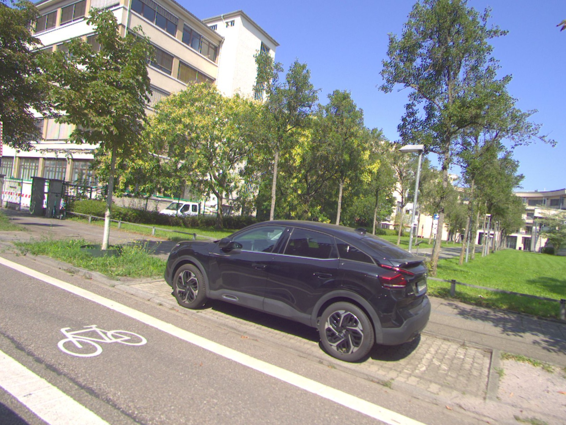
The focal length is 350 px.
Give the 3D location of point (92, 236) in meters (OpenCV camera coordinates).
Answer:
(-6.82, 0.83, 12.99)

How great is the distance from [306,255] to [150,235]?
450 inches

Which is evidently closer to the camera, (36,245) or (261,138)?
(36,245)

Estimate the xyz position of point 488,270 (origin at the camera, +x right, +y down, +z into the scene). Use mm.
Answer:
(9242, 2511, 15082)

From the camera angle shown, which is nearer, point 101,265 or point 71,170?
point 101,265

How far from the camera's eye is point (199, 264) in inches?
215

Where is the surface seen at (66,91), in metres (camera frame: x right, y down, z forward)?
(-4.13, -2.24, 7.04)

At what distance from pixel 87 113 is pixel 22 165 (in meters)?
42.5

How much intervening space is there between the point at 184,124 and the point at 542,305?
51.3 ft

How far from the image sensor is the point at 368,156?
927 inches

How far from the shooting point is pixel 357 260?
14.0 ft

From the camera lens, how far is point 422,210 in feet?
125

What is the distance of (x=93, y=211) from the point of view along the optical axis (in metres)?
17.6

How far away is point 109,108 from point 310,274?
21.8 feet

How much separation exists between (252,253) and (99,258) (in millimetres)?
4961

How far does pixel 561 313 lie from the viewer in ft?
22.5

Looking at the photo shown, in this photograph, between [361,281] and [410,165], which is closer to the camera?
[361,281]

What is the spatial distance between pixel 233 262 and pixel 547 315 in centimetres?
667

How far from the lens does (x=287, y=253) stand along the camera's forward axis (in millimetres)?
4588

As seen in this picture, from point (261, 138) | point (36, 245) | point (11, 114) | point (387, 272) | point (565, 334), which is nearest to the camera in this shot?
point (387, 272)

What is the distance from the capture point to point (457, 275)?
38.9 feet

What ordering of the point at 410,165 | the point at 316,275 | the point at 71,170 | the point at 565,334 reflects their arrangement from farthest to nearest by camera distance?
the point at 71,170, the point at 410,165, the point at 565,334, the point at 316,275

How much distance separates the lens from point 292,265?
15.0 feet
